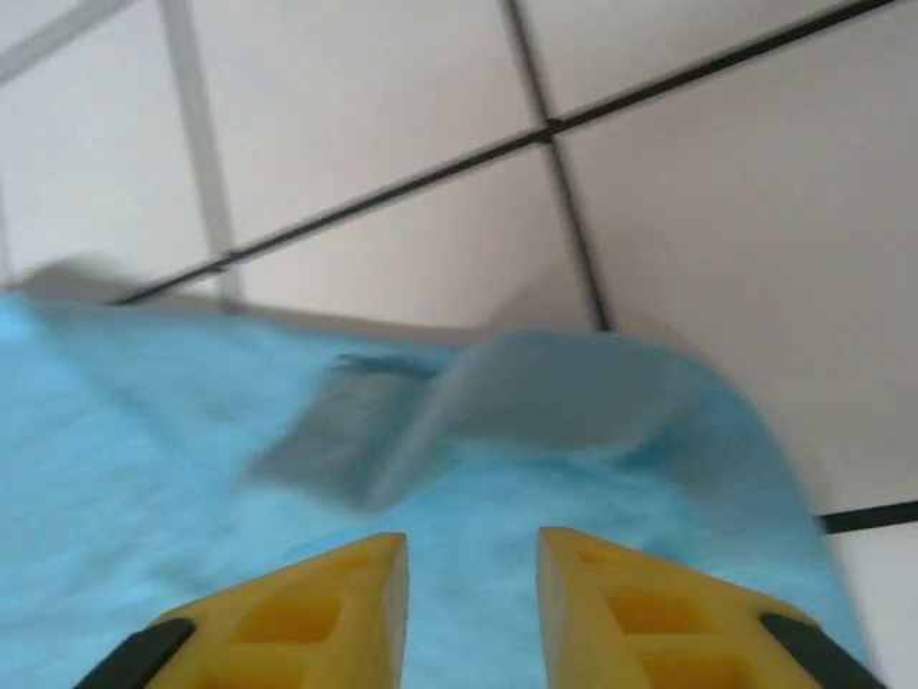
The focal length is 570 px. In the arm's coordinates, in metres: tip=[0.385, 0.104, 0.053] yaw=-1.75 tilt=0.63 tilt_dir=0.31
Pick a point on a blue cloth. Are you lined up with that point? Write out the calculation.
Blue cloth: at (574, 416)
Spot straight below the gripper: (529, 509)
Offset right in the picture: about 0.012 m
Offset up in the picture: about 0.023 m
Picture right, in the arm's axes = (cos(yaw), sin(yaw)) = (cos(-1.75), sin(-1.75)) = (-0.178, -0.984)
Picture up, in the arm's axes = (-sin(yaw), cos(yaw)) = (0.984, -0.178)
Move = offset right * picture right + offset up * picture up = 0.012 * (-0.178, -0.984) + 0.023 * (0.984, -0.178) = (0.020, -0.016) m
Target = tip + move = (0.385, 0.104) + (0.020, -0.016) = (0.405, 0.088) m
Length of the move = sqrt(0.020^2 + (-0.016)^2) = 0.026 m
Lined up (within 0.02 m)? 0.026 >= 0.02, so no
